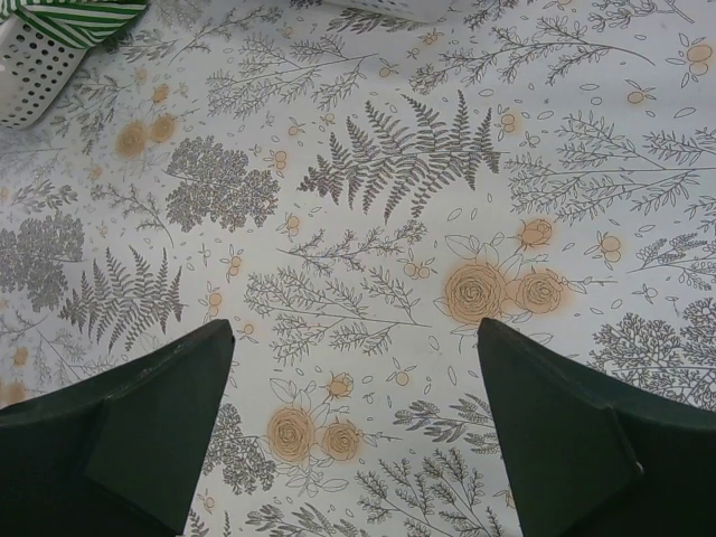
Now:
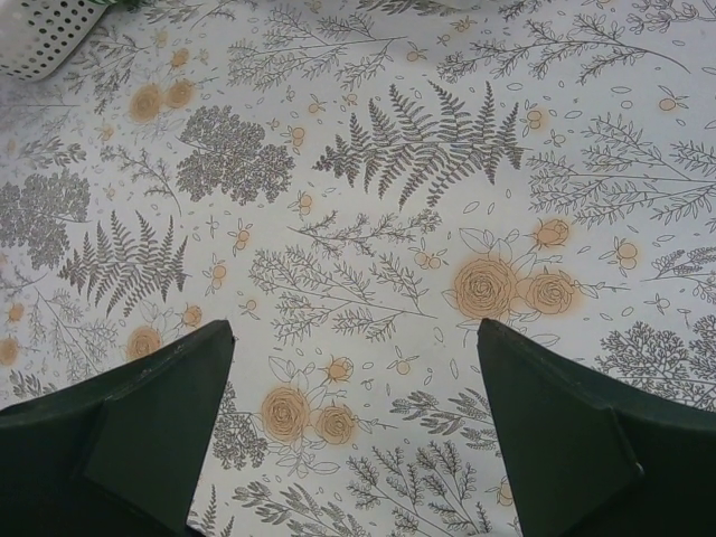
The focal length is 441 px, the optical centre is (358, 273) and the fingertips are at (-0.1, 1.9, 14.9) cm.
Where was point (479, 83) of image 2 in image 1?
[451, 92]
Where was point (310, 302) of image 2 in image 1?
[306, 321]
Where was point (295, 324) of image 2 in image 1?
[293, 345]
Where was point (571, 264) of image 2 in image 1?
[557, 262]
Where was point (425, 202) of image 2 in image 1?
[409, 213]
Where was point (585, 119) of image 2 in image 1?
[557, 118]
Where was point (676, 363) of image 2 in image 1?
[669, 351]
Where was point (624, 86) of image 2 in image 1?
[592, 83]
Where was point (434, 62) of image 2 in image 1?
[406, 75]
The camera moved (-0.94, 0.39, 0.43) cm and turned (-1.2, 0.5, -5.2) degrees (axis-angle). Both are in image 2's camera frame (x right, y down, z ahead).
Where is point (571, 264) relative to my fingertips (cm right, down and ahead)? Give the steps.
In image 1: (557, 262)
Lens distortion: small
Corrected for the turn = (557, 262) rotated by (1.2, -0.5, 5.2) degrees = (553, 271)
Shift in x = 553 - 571 = -18 px
Pixels from centre = 553 - 358 = 195 px
Depth = (focal length * move right - pixels from centre * move ahead) / shift = (441 * (-0.94) - 195 * 0.43) / (-18) = (-414.54 - 83.85) / (-18) = -498.39 / (-18) = 27.7 cm
Right of the camera = (x - centre x) * depth / focal length = (571 - 358) * 27.7 / 441 = 13.4 cm
Down from the camera = (y - centre y) * depth / focal length = (264 - 273) * 27.7 / 441 = -0.6 cm
Offset = (right, down, depth) - fingertips = (13.4, -0.6, 27.7) - (-0.1, 1.9, 14.9) = (13.5, -2.5, 12.8) cm
Between the fingers? no
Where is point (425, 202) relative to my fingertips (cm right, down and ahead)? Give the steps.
In image 1: (409, 213)
Lens distortion: small
Corrected for the turn = (409, 213) rotated by (1.2, -0.5, 5.2) degrees = (411, 208)
Shift in x = 411 - 425 = -14 px
Pixels from centre = 411 - 358 = 53 px
Depth = (focal length * move right - pixels from centre * move ahead) / shift = (441 * (-0.94) - 53 * 0.43) / (-14) = (-414.54 - 22.79) / (-14) = -437.33 / (-14) = 31.2 cm
Right of the camera = (x - centre x) * depth / focal length = (425 - 358) * 31.2 / 441 = 4.7 cm
Down from the camera = (y - centre y) * depth / focal length = (202 - 273) * 31.2 / 441 = -5.0 cm
Offset = (right, down, depth) - fingertips = (4.7, -5.0, 31.2) - (-0.1, 1.9, 14.9) = (4.8, -6.9, 16.3) cm
Between the fingers? no
